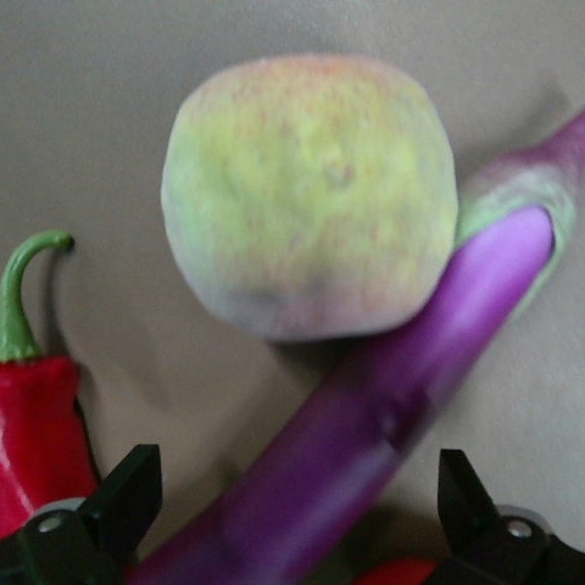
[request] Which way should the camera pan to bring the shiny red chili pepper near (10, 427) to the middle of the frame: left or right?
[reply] left
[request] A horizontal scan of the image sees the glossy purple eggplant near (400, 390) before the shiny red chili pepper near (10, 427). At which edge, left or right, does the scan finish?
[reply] left
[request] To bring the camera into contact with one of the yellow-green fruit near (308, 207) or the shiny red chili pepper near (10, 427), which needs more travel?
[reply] the shiny red chili pepper
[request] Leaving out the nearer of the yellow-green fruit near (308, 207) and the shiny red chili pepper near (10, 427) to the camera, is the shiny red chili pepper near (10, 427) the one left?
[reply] yes
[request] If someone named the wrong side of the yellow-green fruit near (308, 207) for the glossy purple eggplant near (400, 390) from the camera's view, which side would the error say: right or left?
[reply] left
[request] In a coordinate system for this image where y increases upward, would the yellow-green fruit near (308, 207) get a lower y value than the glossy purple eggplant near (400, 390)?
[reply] no
